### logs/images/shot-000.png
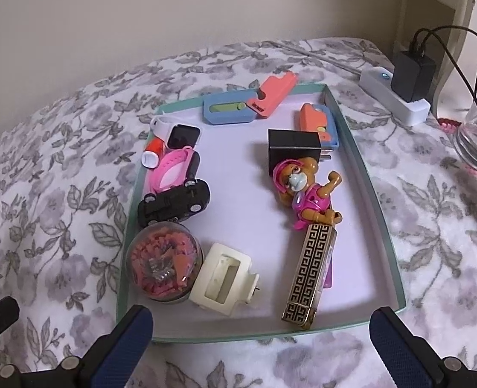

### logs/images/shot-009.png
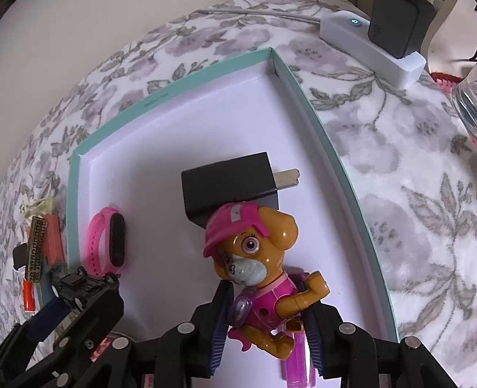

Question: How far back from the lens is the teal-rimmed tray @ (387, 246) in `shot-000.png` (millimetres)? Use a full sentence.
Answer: By my estimate, the teal-rimmed tray @ (387, 246) in `shot-000.png` is 189 millimetres from the camera.

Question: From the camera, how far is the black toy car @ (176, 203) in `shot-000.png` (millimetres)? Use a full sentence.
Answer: The distance from the camera to the black toy car @ (176, 203) in `shot-000.png` is 246 millimetres.

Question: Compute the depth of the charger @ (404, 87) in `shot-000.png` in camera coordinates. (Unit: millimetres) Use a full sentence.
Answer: The camera sees the charger @ (404, 87) in `shot-000.png` at a depth of 280 millimetres.

